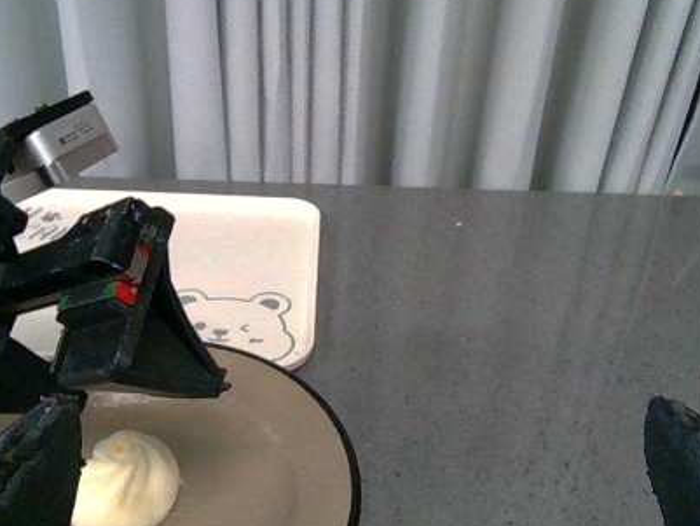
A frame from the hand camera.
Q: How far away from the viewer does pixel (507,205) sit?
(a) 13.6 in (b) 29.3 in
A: (b)
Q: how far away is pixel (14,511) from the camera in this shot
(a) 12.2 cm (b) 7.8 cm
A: (b)
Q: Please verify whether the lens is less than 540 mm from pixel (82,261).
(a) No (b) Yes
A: (b)
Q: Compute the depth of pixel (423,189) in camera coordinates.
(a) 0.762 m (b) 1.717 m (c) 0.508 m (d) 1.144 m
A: (a)
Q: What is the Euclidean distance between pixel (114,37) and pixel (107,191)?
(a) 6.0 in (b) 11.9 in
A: (a)
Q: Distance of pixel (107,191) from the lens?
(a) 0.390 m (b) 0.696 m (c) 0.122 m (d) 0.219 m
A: (b)
